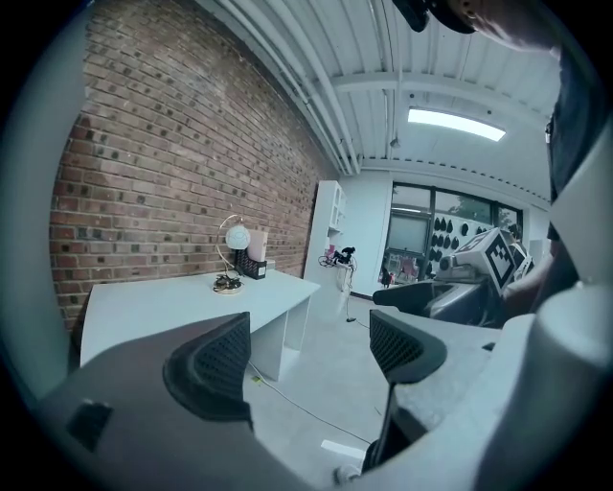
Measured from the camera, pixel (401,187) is 2.6 metres away.
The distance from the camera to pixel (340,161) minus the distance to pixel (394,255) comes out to -0.4 metres.
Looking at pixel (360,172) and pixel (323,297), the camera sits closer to pixel (323,297).
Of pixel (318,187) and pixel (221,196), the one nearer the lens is pixel (221,196).
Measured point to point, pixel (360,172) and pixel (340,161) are 0.7 metres apart.
